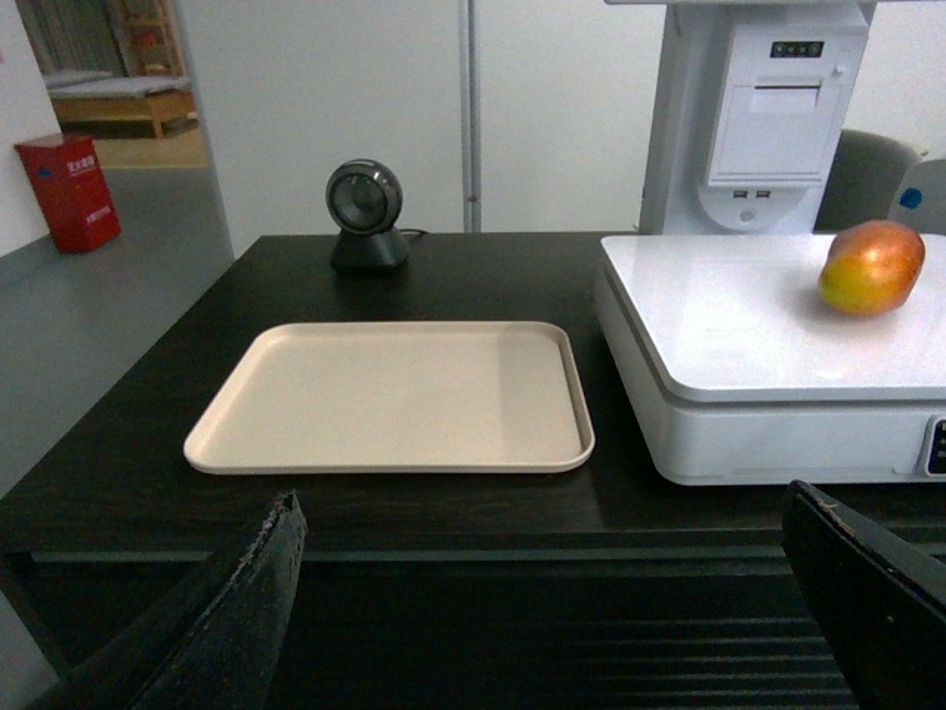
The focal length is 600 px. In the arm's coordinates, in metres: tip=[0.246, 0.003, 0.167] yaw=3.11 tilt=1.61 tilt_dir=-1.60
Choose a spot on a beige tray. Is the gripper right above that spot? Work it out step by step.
Beige tray: at (322, 398)
Where the gripper would land: below the image
Error right in the image ≈ -0.144 m
Error up in the image ≈ 0.357 m
Image right, in the arm's axes = (cos(yaw), sin(yaw)) = (cos(3.11), sin(3.11)) = (-1.000, 0.032)
Image up, in the arm's axes = (-sin(yaw), cos(yaw)) = (-0.032, -1.000)
Move = error right · image right + error up · image up = -0.144 · (-1.000, 0.032) + 0.357 · (-0.032, -1.000) = (0.133, -0.362) m
New position = tip + move = (0.246, 0.003) + (0.133, -0.362) = (0.379, -0.359) m
Distance to move = √(0.133² + (-0.362)²) = 0.386 m
Lined up (within 0.02 m)? 0.386 ≥ 0.02, so no
